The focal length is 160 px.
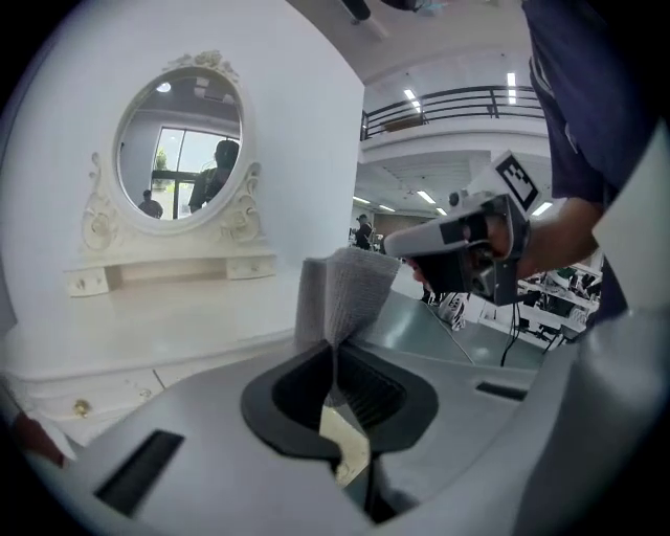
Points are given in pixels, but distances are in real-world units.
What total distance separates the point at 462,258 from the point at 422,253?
6.1 cm

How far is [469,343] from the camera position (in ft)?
4.30

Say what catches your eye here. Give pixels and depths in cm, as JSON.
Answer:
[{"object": "grey cloth", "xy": [342, 291], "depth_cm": 10.3}]

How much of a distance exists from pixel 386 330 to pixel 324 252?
123.5 centimetres

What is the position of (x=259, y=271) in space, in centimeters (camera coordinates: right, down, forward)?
(-24.9, 2.2, 49.5)

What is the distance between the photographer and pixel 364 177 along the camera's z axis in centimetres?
380.1

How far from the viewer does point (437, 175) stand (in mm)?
3043

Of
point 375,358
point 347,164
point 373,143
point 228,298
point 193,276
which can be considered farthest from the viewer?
point 373,143

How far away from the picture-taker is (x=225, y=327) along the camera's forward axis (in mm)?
245

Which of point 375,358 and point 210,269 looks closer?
point 375,358

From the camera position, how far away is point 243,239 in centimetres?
54.1

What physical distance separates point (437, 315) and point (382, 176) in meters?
3.39

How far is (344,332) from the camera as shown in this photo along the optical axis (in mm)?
103

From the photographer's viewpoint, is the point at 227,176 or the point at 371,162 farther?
the point at 371,162

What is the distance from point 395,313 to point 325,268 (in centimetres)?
212.3

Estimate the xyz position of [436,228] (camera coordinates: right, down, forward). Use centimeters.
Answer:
(9.7, -3.5, 13.4)

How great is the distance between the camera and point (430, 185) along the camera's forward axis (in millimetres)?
3660

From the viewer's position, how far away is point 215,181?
17.37 inches
